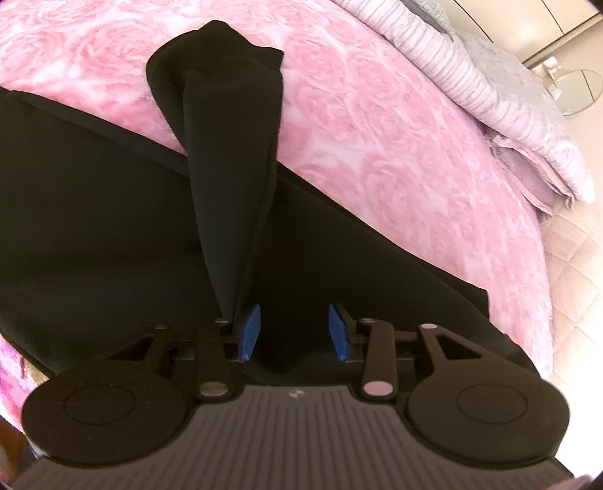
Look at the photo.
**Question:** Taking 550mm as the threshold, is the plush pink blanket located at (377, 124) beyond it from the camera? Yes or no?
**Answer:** no

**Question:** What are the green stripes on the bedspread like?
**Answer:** No green stripes; it has pink roses.

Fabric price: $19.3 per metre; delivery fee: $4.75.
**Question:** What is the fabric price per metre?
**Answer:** The fabric costs $19.3 per metre.

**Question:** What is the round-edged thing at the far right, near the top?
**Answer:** It looks like a small mirror.

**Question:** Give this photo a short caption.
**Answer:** Black garment on a pink bed

